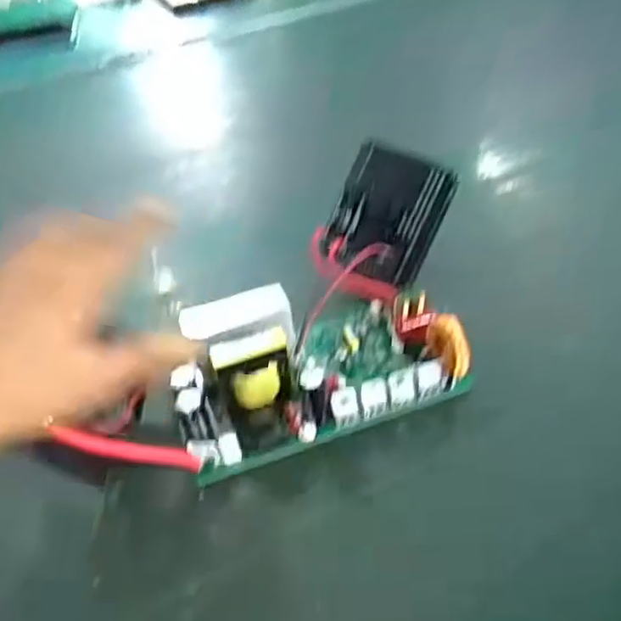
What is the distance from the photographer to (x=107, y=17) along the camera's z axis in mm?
956

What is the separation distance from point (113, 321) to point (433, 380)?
0.20 m

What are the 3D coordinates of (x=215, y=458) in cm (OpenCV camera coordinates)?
(-5.9, 9.1, 38.2)

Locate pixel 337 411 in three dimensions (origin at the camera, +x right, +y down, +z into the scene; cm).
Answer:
(1.7, 6.3, 38.9)

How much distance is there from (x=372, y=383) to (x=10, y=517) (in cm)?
23.0

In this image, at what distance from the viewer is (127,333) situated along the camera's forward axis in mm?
321

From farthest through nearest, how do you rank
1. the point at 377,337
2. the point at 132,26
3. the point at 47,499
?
the point at 132,26, the point at 377,337, the point at 47,499

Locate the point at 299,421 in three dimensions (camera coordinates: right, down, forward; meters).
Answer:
(-0.007, 0.070, 0.392)

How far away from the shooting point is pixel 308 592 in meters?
0.33

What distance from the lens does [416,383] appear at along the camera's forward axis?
0.40m

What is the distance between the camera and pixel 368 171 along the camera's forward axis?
49.9 cm

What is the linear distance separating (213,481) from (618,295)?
3.268 ft

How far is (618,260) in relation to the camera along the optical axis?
1.18m

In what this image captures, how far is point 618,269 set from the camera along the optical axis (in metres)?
1.17

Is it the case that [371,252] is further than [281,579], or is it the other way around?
[371,252]

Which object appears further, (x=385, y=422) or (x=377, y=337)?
(x=377, y=337)

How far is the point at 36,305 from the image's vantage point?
28.6 centimetres

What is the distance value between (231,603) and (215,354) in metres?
0.14

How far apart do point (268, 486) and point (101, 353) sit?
0.431 feet

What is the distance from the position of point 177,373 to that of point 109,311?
91 mm

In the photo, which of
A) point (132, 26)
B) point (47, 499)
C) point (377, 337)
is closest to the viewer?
point (47, 499)

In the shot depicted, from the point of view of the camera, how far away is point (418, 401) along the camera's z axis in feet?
1.33

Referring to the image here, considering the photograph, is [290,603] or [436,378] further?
[436,378]
